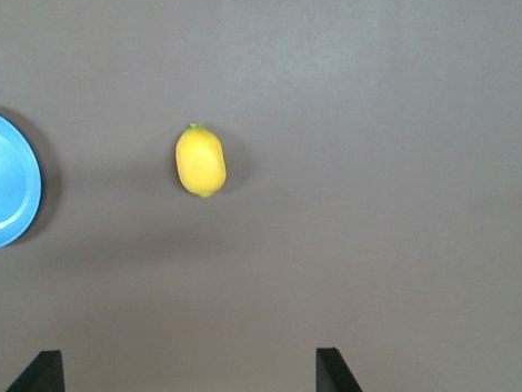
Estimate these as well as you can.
In the real world, how wide is the lemon? Use cm.

5.7 centimeters

depth of the lemon
Use cm.

51.4 centimeters

What is the length of the lemon at its widest or tallest, whichever is longer? Use cm.

9.3 centimeters

